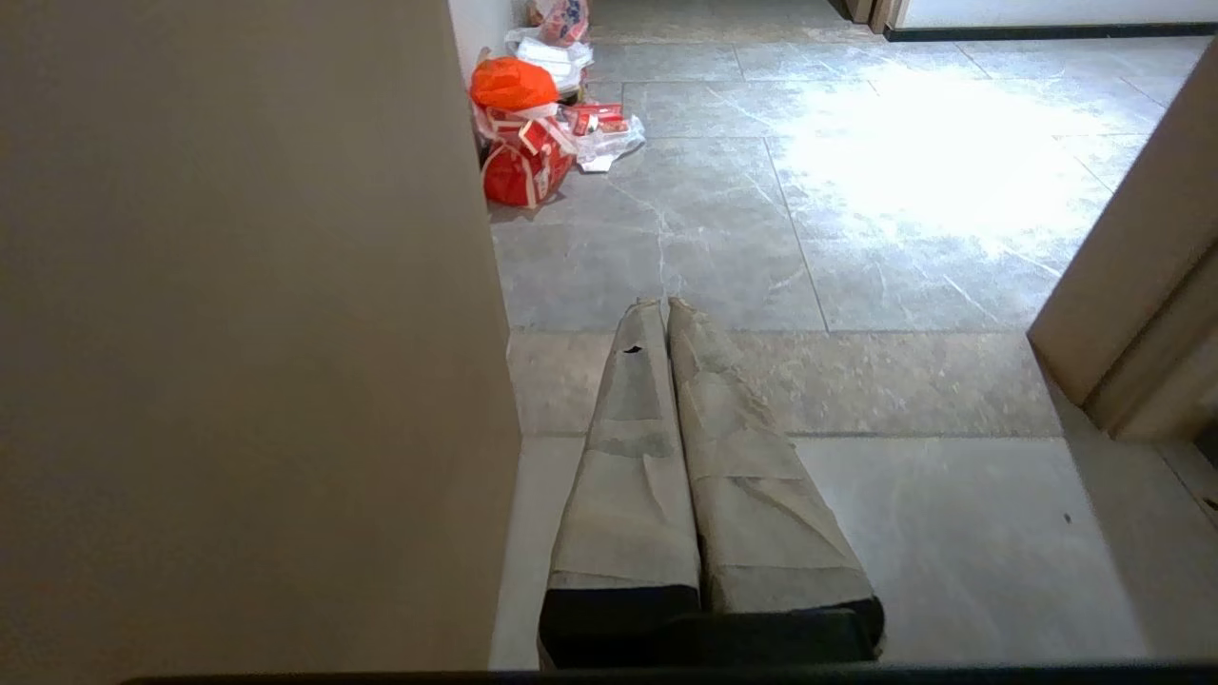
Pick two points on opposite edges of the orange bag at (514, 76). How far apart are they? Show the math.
Physical size ≈ 12.0 cm
Edge pixels: (514, 58), (514, 110)
Size in the image = 110 - 58 = 52 px
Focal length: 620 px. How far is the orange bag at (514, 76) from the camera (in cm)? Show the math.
Distance from the camera = focal length × physical size / size in the image = 620 × 12.0 / 52 = 143.1 cm
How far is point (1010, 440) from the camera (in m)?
0.991
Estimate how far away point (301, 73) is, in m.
0.347
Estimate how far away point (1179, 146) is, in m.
0.842
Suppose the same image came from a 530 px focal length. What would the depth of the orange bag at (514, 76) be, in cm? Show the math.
Distance from the camera = focal length × physical size / size in the image = 530 × 12.0 / 52 = 122.3 cm
